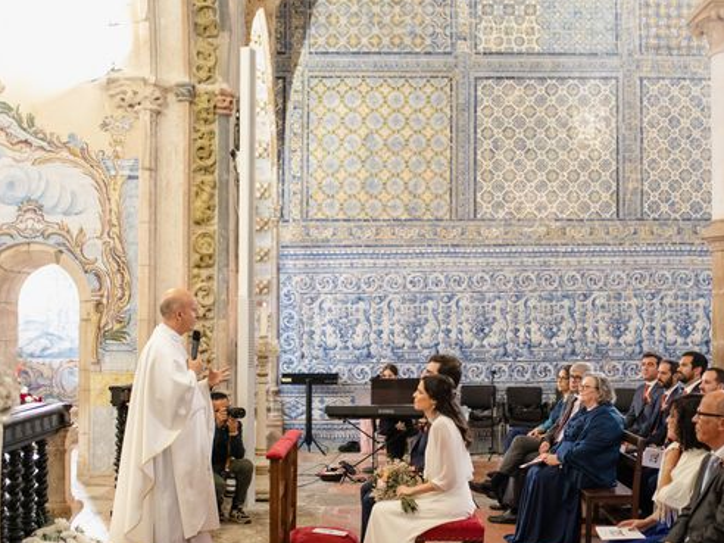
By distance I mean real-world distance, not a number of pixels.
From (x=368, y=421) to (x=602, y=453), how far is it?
22.2ft

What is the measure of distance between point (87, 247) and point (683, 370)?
211 inches

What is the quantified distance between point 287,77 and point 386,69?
146 cm

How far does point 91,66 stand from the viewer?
868cm

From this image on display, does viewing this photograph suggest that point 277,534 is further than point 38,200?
No

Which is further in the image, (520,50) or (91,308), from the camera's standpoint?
(520,50)

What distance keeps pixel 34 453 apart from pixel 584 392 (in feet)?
15.0

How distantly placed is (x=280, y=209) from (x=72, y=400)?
14.8 feet

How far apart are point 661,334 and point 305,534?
9006 millimetres

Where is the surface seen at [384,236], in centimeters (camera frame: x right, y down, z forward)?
(34, -52, 1448)

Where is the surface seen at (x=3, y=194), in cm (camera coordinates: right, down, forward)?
(-299, -64, 837)

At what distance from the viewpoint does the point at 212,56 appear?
8852 millimetres

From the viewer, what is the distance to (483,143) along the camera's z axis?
14565 mm

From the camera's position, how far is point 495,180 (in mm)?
14517

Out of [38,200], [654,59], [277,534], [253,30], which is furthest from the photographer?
[654,59]

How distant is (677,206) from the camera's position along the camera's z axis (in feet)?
47.3

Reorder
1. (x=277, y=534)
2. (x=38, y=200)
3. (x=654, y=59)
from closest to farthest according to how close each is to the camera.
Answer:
(x=277, y=534)
(x=38, y=200)
(x=654, y=59)

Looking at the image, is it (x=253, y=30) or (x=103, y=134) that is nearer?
(x=103, y=134)

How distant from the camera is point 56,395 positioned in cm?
1549

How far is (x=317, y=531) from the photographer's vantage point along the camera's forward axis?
6.65 meters

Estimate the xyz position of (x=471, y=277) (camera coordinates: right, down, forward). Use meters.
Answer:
(1.60, 0.09, 14.36)

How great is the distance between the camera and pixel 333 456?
525 inches

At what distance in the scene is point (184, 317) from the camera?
20.2ft
